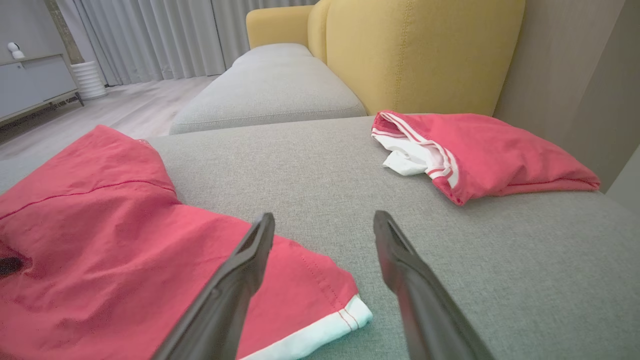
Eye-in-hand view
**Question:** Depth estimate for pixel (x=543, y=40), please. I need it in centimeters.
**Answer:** 50.8

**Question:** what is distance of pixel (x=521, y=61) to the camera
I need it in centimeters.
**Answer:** 56.5

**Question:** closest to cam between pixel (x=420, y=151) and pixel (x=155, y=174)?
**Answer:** pixel (x=155, y=174)

